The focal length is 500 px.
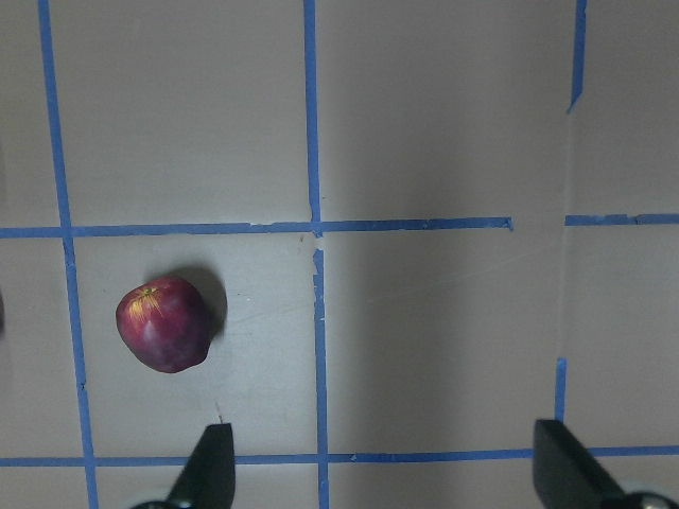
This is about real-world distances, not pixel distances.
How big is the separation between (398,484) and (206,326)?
0.26m

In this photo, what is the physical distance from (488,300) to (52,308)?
1.391 ft

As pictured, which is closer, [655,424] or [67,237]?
[67,237]

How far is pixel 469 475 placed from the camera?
520 mm

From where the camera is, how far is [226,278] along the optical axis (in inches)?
18.68

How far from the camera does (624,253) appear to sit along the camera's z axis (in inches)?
18.71

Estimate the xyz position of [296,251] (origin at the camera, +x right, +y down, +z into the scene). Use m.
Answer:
(-0.049, -0.004, 0.468)

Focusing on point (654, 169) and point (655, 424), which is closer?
point (654, 169)

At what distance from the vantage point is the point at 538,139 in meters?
0.45

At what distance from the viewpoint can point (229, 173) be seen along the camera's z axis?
1.482 feet

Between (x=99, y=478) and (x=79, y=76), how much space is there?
1.314 feet

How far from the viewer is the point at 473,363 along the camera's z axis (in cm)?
50.1

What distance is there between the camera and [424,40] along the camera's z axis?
1.393ft

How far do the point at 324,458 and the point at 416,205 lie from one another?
27.6cm

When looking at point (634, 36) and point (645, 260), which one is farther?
point (645, 260)

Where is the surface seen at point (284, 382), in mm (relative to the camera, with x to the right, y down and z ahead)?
(-63, 126, 495)

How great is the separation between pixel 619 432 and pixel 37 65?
664mm

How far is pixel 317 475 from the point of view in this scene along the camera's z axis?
516 millimetres

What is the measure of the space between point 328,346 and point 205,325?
120 mm

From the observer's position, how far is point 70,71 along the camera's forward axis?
1.409ft

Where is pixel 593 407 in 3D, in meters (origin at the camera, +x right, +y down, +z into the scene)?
(0.256, 0.159, 0.516)
